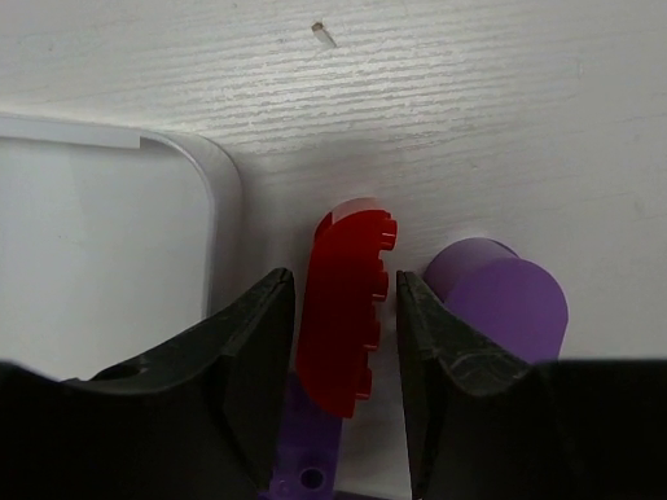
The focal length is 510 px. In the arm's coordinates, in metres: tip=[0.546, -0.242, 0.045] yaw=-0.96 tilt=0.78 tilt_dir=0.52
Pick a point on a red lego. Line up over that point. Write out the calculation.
Red lego: at (347, 281)
Where the gripper would land: (343, 282)
Gap right in the picture ≈ 0.000 m
Gap up in the picture ≈ 0.001 m
Picture right, in the arm's axes = (cos(yaw), sin(yaw)) = (cos(-0.96), sin(-0.96)) = (0.574, -0.819)
Picture up, in the arm's axes = (-sin(yaw), cos(yaw)) = (0.819, 0.574)
Move = gap right * picture right + gap up * picture up = 0.000 * (0.574, -0.819) + 0.001 * (0.819, 0.574) = (0.001, 0.001) m
Target = tip + move = (0.546, -0.242) + (0.001, 0.001) = (0.547, -0.241) m
Distance to move = sqrt(0.001^2 + 0.001^2) = 0.001 m
Lined up before moving (within 0.02 m)? 0.001 < 0.02, so yes
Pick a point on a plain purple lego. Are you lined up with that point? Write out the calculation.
Plain purple lego: at (499, 292)
Where the gripper would land: (343, 282)
Gap right in the picture ≈ 0.044 m
Gap up in the picture ≈ -0.002 m
Picture right, in the arm's axes = (cos(yaw), sin(yaw)) = (cos(-0.96), sin(-0.96)) = (0.574, -0.819)
Picture up, in the arm's axes = (-sin(yaw), cos(yaw)) = (0.819, 0.574)
Move = gap right * picture right + gap up * picture up = 0.044 * (0.574, -0.819) + (-0.002) * (0.819, 0.574) = (0.024, -0.037) m
Target = tip + move = (0.546, -0.242) + (0.024, -0.037) = (0.570, -0.279) m
Distance to move = sqrt(0.024^2 + (-0.037)^2) = 0.044 m
Lined up (within 0.02 m)? 0.044 >= 0.02, so no
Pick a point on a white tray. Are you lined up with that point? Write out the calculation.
White tray: at (96, 229)
Where the gripper would land: (343, 282)
Gap right in the picture ≈ -0.081 m
Gap up in the picture ≈ 0.014 m
Picture right, in the arm's axes = (cos(yaw), sin(yaw)) = (cos(-0.96), sin(-0.96)) = (0.574, -0.819)
Picture up, in the arm's axes = (-sin(yaw), cos(yaw)) = (0.819, 0.574)
Move = gap right * picture right + gap up * picture up = -0.081 * (0.574, -0.819) + 0.014 * (0.819, 0.574) = (-0.035, 0.074) m
Target = tip + move = (0.546, -0.242) + (-0.035, 0.074) = (0.511, -0.168) m
Distance to move = sqrt((-0.035)^2 + 0.074^2) = 0.082 m
Lined up (within 0.02 m)? 0.082 >= 0.02, so no
